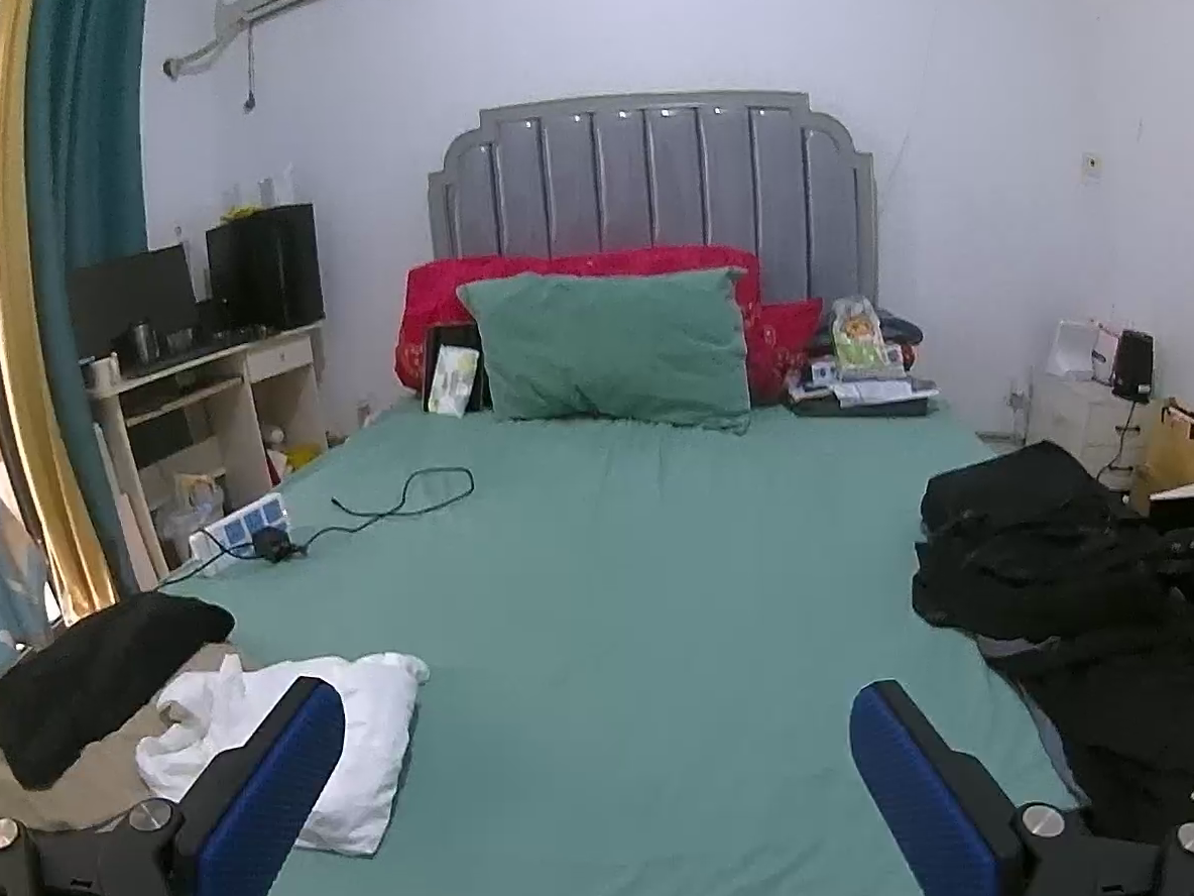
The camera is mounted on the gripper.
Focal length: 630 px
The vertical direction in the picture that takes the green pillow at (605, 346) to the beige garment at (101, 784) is down.
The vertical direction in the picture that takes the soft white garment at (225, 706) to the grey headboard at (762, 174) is up.
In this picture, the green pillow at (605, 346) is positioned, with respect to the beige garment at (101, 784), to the right.
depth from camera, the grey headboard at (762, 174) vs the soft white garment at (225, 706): farther
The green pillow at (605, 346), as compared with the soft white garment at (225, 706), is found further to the right in the image.
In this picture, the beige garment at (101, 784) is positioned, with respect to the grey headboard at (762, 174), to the left.
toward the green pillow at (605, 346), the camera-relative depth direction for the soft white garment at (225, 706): farther
